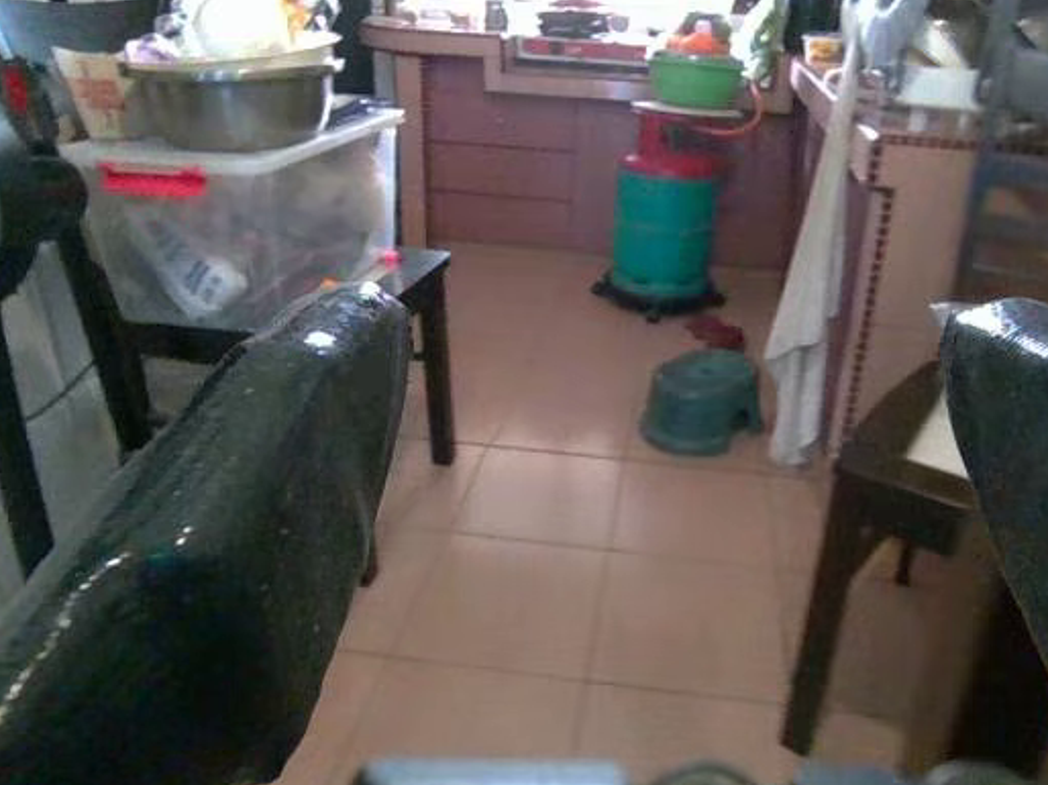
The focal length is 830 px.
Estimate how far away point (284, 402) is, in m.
0.07
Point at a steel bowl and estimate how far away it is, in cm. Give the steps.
Location: (227, 111)
Edges: (231, 70), (233, 149)
Size in pixels = √((233 - 231)² + (149 - 70)²) = 79 px
Physical size ≈ 10.1 cm
Depth = focal length · physical size / size in pixels = 830 · 10.1 / 79 = 106.1 cm
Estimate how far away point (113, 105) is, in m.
1.11
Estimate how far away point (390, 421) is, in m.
0.09
